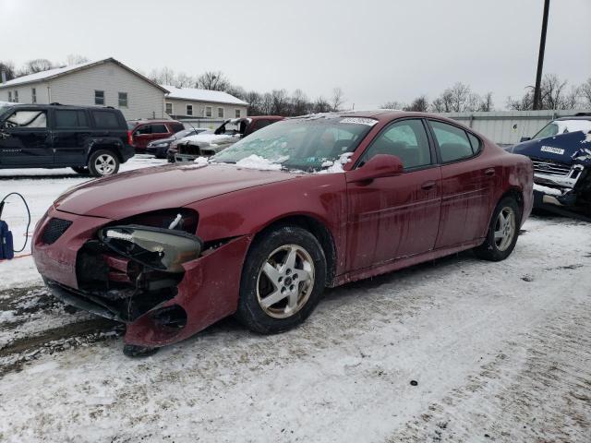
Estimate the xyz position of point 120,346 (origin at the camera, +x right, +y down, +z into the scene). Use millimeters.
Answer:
(-1054, 754, 2859)

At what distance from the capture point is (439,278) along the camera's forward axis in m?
4.43

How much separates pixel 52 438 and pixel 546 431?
2.21m

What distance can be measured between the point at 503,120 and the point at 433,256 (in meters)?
20.4

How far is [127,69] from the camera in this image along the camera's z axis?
1401 inches

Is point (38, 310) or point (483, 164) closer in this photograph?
point (38, 310)

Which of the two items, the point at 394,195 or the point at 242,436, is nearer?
the point at 242,436

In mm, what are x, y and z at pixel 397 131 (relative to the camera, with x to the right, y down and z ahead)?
(862, -761, 4012)

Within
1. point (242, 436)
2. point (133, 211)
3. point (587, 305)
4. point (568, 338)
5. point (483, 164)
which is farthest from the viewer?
point (483, 164)

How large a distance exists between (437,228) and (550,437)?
7.21 ft

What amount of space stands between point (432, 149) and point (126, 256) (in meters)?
2.83

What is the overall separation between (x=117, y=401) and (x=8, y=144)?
10.2m

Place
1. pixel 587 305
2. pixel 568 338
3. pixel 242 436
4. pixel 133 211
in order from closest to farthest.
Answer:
pixel 242 436
pixel 133 211
pixel 568 338
pixel 587 305

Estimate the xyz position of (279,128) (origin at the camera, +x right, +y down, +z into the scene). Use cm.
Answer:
(-15, -88, 450)

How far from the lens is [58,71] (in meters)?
33.2

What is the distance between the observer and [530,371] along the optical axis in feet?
8.99

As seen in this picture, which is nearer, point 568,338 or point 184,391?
point 184,391

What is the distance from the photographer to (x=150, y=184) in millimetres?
3166

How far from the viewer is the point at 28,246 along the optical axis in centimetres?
507

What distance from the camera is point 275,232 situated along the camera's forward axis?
3.00 metres

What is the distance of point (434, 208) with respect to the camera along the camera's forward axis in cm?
406

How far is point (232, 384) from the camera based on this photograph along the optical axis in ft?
8.23

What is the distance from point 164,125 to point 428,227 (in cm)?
1922
